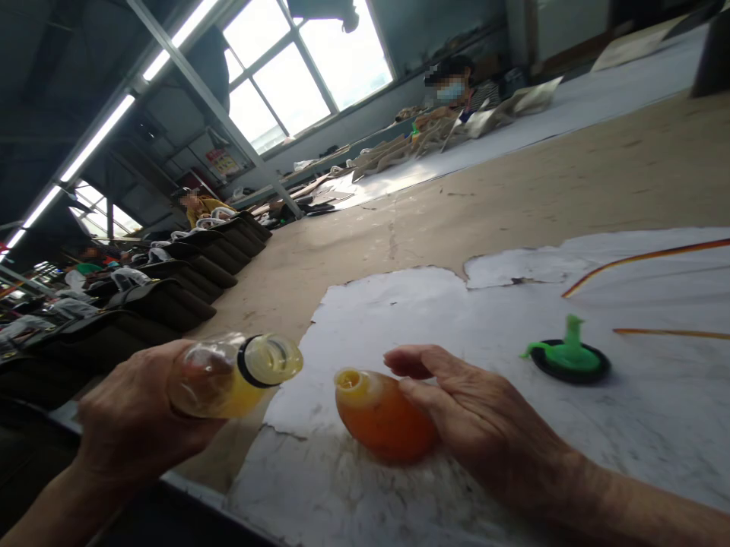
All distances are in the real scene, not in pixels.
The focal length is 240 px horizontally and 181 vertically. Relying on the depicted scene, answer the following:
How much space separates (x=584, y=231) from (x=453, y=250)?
0.14m

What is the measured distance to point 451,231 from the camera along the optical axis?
19.74 inches

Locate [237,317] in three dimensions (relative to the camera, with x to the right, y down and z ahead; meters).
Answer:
(-0.269, 0.126, 0.469)

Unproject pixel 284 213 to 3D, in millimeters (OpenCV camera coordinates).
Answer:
(-343, -347, 997)

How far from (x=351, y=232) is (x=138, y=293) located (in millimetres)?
542

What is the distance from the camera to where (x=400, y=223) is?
2.008ft

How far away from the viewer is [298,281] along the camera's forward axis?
0.53 meters

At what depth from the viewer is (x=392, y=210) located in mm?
701

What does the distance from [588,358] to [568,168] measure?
20.24 inches

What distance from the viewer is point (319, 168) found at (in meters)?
3.46

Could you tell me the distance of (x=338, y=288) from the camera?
451 mm

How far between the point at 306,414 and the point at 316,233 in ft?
2.07

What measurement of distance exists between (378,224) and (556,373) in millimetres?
517

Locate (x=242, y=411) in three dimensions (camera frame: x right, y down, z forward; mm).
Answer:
(-143, 218, 261)

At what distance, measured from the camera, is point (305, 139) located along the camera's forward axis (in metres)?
4.09

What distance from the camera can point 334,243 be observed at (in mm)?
651

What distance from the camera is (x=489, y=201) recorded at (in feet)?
1.81
